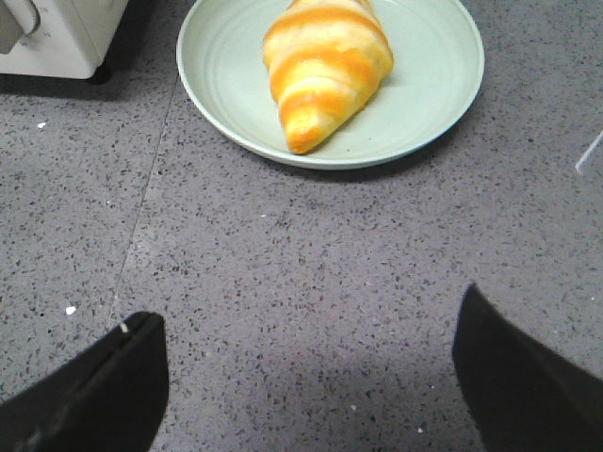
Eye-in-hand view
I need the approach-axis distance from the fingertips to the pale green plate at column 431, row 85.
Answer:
224 millimetres
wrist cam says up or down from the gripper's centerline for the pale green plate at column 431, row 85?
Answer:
up
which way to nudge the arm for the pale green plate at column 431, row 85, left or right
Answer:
right
